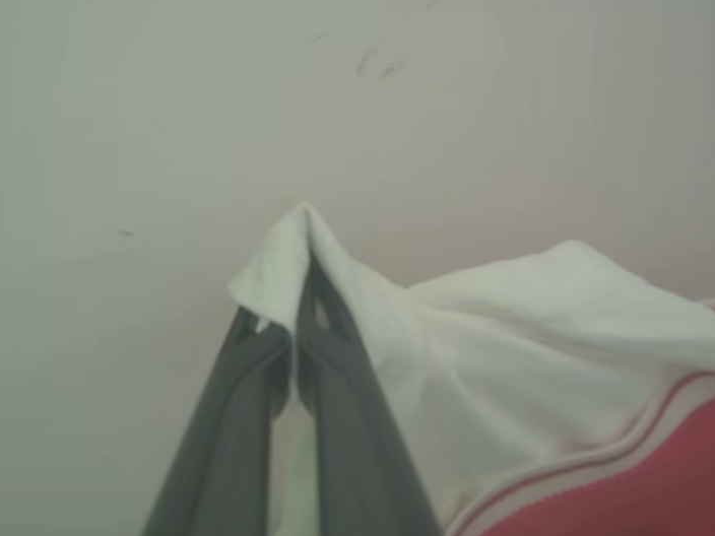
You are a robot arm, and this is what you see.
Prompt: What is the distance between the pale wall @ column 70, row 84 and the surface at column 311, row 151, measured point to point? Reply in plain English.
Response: Straight line: 11.1 cm.

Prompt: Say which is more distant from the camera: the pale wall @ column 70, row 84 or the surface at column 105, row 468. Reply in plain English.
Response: The surface at column 105, row 468, it's more distant.

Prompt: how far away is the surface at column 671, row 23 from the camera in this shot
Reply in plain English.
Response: It's about 22.3 cm away.

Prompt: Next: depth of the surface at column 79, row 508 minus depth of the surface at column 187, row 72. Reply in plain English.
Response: That's about 12.3 cm.

